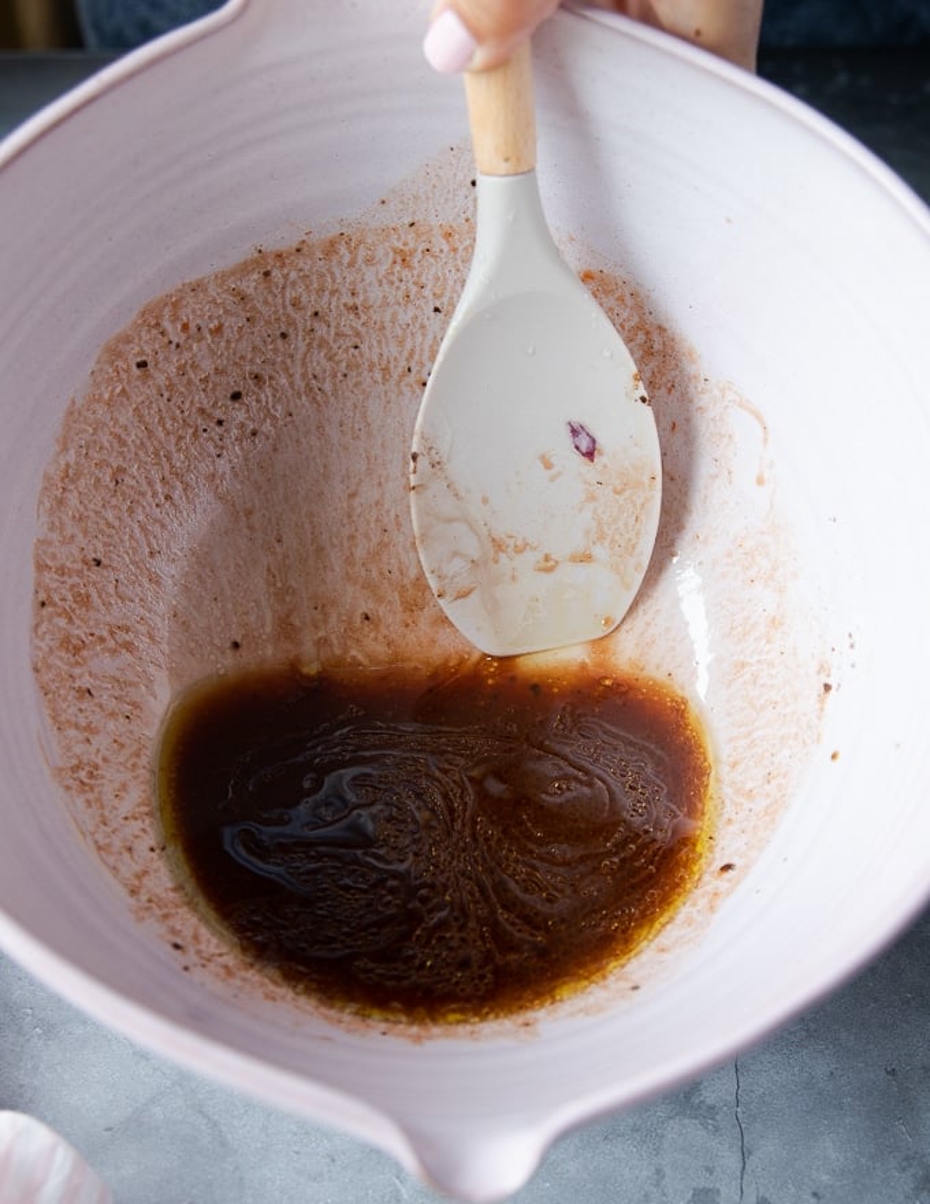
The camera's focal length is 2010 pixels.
Q1. Would the white silicone spatula at (529, 420) make it through a 1 inch-wide passage? Yes or no?
A1. no

Q2. width of the wooden spatula handle at (503, 116) in inches? Use a full sentence.
A2. The estimated width of the wooden spatula handle at (503, 116) is 0.7 inches.

Q3. Next: overall length of the dark brown liquid at (434, 828). (Unit: inches) Use a full sentence.
A3. At its longest, the dark brown liquid at (434, 828) measures roughly 5.5 inches.

